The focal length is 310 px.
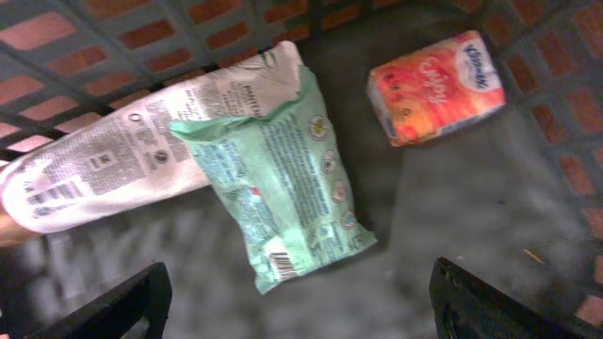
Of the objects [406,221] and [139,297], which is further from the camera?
[406,221]

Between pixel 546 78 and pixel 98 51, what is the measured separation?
9.47 inches

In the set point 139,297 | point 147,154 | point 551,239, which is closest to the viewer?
point 139,297

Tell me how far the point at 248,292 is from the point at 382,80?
0.162 m

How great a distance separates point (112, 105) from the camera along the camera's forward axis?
184 millimetres

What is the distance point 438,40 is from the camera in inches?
8.44

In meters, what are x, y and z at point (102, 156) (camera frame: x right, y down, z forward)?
(-0.113, -0.007, 0.170)

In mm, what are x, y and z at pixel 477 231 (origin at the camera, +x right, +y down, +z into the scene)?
(117, 41, 203)

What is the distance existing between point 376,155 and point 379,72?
0.054 metres

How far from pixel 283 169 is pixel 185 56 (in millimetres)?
88

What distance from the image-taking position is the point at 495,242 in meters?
0.202

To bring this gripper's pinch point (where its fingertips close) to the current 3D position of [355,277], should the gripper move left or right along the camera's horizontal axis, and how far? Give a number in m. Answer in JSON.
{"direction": "right", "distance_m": 0.036}

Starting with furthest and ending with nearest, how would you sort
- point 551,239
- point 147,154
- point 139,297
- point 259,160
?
point 551,239, point 147,154, point 259,160, point 139,297

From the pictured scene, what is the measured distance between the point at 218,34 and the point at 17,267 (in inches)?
7.95

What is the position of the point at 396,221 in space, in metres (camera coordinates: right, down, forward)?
(0.063, 0.035, 0.205)

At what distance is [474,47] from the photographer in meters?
0.191

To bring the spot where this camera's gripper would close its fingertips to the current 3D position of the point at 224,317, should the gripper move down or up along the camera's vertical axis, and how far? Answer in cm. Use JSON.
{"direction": "down", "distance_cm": 6.4}

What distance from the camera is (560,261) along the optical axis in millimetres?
196

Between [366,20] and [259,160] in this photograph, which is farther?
[366,20]

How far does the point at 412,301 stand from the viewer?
19.9 centimetres

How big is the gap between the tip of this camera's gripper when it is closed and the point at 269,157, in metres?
0.065

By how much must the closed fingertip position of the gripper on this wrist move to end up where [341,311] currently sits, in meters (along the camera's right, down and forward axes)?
(0.026, 0.059, 0.104)

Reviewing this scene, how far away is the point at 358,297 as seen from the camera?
200 mm

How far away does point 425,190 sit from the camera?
0.678 feet

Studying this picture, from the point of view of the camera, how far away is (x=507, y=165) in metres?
0.205

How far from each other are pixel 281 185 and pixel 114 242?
0.137 metres

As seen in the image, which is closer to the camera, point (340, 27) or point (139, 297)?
point (139, 297)
